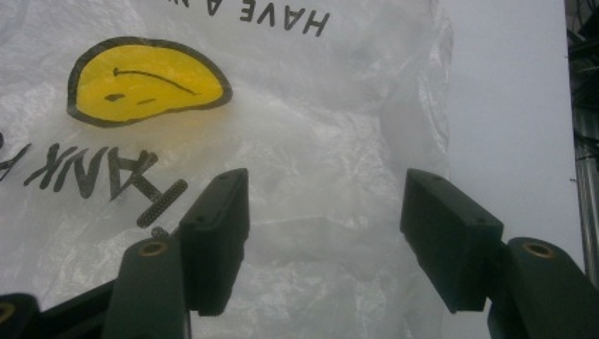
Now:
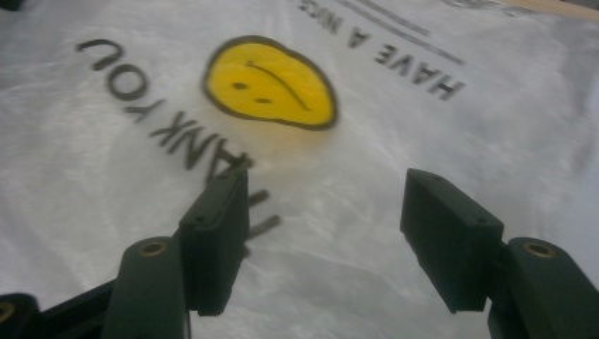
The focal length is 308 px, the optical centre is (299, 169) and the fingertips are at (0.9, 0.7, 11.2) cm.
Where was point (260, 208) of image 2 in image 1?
[182, 198]
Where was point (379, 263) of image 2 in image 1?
[317, 206]
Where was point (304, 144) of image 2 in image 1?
[205, 124]
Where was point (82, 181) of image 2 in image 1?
out of view
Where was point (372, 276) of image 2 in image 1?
[315, 220]
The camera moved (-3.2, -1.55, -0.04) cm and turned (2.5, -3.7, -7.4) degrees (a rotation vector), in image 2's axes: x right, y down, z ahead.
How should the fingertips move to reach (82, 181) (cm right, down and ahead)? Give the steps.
Same point in image 1: out of view, so can't triangulate
Estimated depth ≈ 19.1 cm
Right of the camera ≈ -13.6 cm
Down from the camera ≈ 0.8 cm
From the fingertips = (right, down, depth) − fingertips = (-13.6, 0.8, 19.1) − (0.9, 0.7, 11.2) = (-14.5, 0.1, 7.9) cm
Between the fingers? no
